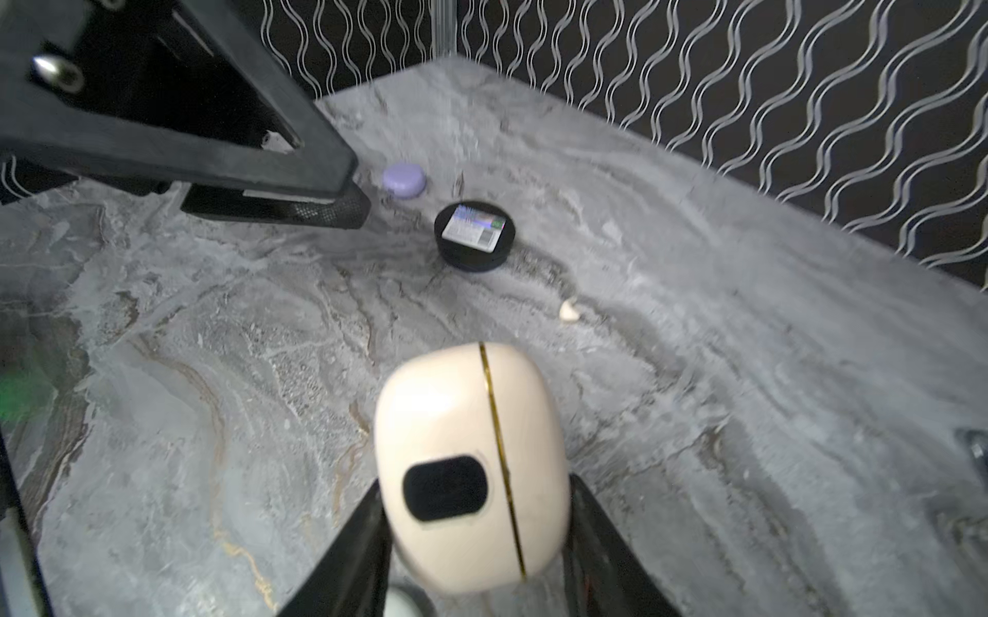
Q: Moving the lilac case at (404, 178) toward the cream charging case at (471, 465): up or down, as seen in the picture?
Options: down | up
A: down
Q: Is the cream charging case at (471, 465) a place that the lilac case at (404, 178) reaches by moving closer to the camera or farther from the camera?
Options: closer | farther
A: closer
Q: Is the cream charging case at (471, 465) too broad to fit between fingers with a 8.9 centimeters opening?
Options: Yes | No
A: No
